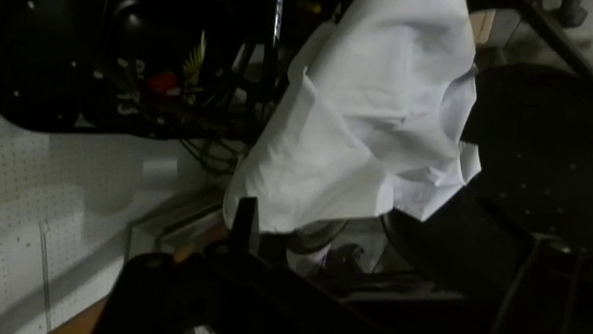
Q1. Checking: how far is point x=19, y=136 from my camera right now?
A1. 34.7 inches

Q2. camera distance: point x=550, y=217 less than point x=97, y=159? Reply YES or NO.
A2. YES

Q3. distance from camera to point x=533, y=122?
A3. 22.2 inches

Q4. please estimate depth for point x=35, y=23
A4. 30.5 inches

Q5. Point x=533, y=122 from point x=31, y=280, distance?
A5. 47.3 inches

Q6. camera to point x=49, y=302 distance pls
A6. 42.8 inches

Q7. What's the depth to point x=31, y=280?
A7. 40.1 inches

